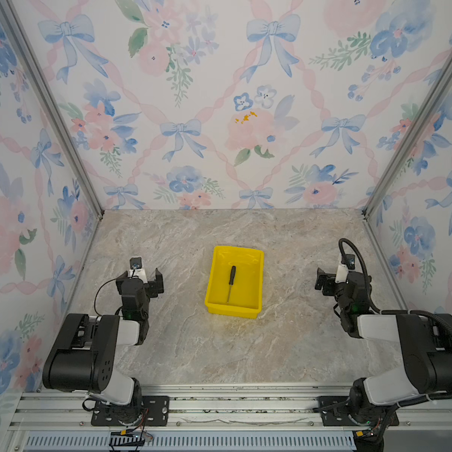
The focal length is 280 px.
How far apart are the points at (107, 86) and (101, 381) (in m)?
0.825
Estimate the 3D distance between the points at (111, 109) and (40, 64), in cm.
21.1
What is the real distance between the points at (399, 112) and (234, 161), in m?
0.567
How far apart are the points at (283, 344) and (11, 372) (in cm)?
75.6
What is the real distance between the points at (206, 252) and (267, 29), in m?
0.721
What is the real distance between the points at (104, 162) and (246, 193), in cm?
57.6
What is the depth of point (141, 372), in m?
0.822
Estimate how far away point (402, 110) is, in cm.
91.8
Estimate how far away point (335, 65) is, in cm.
82.5
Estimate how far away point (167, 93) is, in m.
0.880
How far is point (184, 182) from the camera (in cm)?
115.5
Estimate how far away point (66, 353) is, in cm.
46.6
